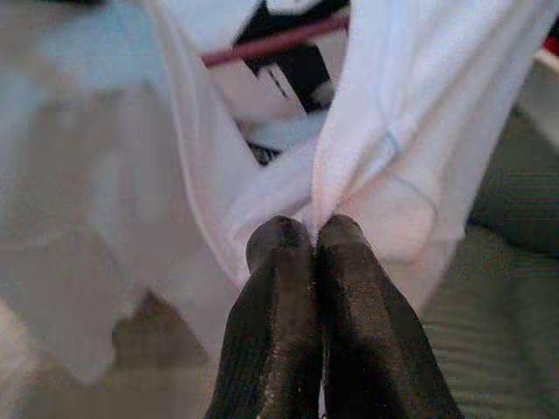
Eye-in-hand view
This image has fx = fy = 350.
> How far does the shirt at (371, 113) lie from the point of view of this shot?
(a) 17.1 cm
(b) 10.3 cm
b
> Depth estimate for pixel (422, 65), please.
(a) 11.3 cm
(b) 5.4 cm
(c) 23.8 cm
a
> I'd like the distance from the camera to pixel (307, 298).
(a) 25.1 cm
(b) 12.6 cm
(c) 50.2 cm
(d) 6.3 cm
d
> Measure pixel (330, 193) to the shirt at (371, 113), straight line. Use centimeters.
3.0 cm
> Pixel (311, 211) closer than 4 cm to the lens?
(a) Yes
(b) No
b
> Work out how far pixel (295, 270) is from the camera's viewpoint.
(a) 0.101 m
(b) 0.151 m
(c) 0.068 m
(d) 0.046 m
c
